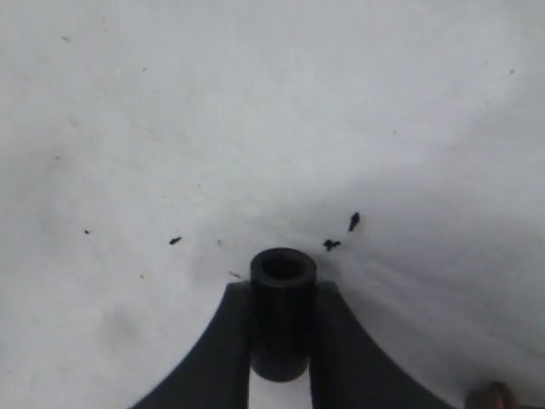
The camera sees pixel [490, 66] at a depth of 101 mm.
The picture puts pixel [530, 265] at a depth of 107 mm.
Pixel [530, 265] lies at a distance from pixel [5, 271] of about 160 mm.
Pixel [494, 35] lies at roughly 100 mm from the camera.
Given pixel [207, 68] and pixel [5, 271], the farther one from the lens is pixel [5, 271].
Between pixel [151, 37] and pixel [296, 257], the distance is 74 mm.
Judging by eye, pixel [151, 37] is 118 mm from the camera.
